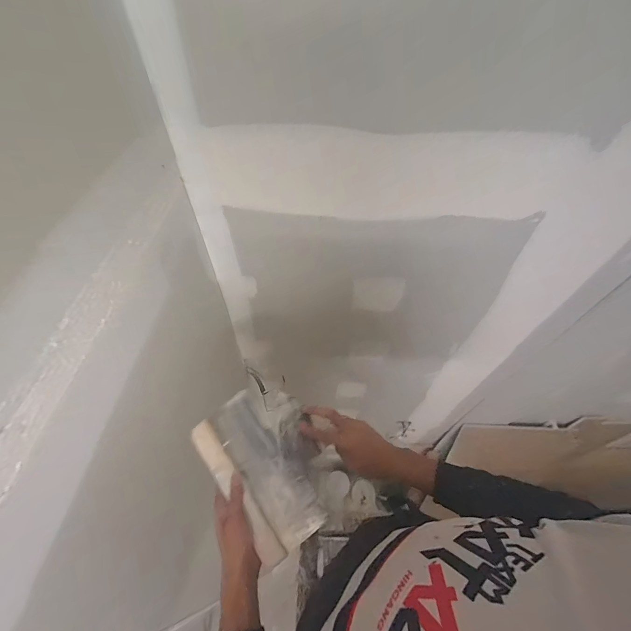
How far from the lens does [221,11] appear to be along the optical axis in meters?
0.41

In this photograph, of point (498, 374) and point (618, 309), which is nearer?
point (618, 309)

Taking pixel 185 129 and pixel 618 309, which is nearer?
pixel 185 129

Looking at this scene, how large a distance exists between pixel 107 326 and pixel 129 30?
40.3 centimetres

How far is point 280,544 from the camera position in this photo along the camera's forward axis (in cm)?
45.4

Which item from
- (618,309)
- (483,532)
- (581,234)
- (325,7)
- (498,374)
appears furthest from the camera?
(498,374)

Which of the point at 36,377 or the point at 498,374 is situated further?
the point at 498,374

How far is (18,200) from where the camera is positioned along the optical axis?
1.230 ft

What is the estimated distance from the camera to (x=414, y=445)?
1.57 m

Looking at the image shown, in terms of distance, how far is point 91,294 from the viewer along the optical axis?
1.120ft

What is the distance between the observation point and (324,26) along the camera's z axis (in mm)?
436

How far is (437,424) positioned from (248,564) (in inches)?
49.20

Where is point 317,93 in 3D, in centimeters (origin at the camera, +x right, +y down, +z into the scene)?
(0.4, -38.4, 50.7)

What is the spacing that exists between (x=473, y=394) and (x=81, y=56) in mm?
1719

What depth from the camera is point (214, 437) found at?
0.50 m

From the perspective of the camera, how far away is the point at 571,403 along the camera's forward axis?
1.35m

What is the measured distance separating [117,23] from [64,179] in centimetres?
21.9

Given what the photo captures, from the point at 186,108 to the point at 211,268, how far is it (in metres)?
0.33

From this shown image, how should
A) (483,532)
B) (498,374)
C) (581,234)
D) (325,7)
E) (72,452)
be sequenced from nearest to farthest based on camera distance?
(483,532)
(72,452)
(325,7)
(581,234)
(498,374)

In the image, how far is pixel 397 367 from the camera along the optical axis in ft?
3.74

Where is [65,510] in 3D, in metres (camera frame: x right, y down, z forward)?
(-0.269, 0.211, 0.316)

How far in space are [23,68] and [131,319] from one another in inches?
13.36

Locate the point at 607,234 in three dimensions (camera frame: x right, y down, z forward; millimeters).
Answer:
(658, -184, 661)
